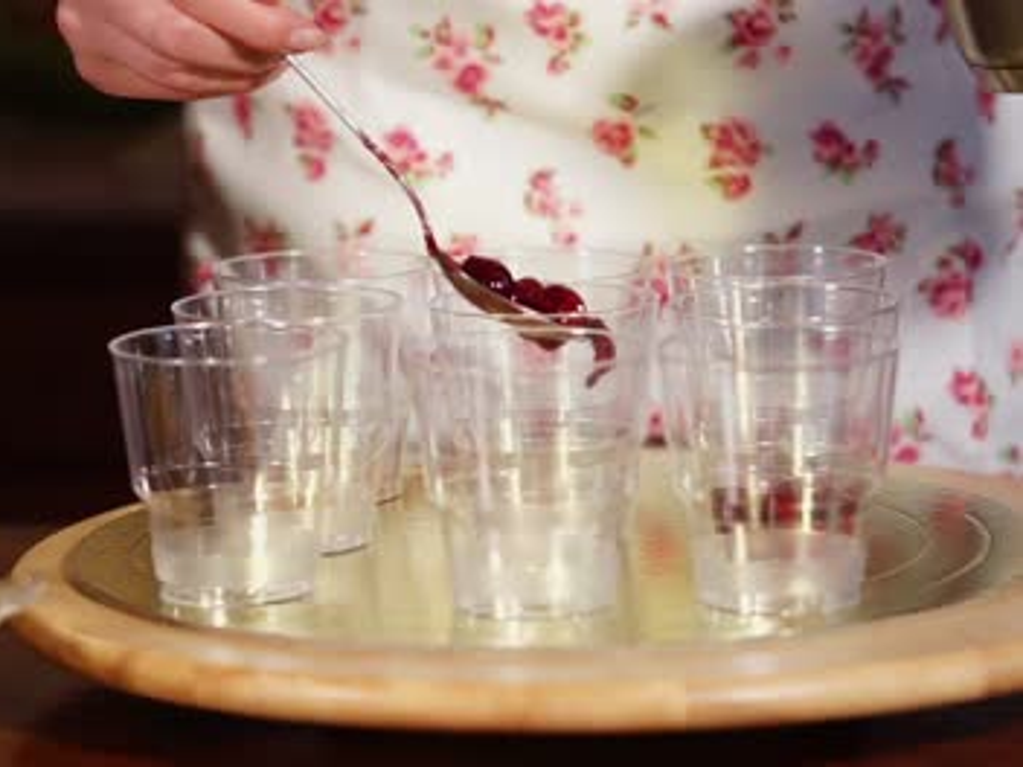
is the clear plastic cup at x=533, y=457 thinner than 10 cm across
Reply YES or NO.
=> YES.
